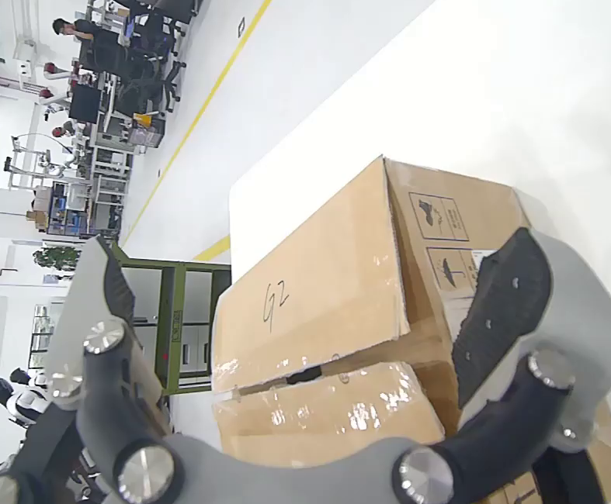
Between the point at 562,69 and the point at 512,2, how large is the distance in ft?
0.298

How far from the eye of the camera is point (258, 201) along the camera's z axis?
76.6 cm

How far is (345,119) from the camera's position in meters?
0.535

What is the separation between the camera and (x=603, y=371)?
7.0 centimetres

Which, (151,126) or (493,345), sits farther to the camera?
(151,126)

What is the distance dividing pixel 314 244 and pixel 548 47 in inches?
10.50

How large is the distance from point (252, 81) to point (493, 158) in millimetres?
2447

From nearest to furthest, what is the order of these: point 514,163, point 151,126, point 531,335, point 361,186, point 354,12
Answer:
point 531,335
point 361,186
point 514,163
point 354,12
point 151,126

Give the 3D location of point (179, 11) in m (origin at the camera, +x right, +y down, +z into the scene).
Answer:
(-1.294, -2.428, 3.507)

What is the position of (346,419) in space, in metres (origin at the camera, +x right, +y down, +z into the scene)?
(0.023, 0.100, 0.227)

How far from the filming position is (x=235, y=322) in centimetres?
39.2

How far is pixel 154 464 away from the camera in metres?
0.061

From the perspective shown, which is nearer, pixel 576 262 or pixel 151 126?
pixel 576 262

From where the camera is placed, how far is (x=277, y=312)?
316 millimetres

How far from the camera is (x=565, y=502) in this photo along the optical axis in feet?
0.236

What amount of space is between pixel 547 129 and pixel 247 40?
2.824 m

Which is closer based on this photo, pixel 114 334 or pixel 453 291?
pixel 114 334

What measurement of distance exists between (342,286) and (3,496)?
198mm

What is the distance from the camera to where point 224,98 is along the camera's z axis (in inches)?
113.47

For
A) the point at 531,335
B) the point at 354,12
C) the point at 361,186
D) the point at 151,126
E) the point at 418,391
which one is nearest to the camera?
the point at 531,335

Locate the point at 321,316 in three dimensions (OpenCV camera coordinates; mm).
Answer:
(9, 45, 261)

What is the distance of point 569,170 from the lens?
0.289m

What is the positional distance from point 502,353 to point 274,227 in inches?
24.97
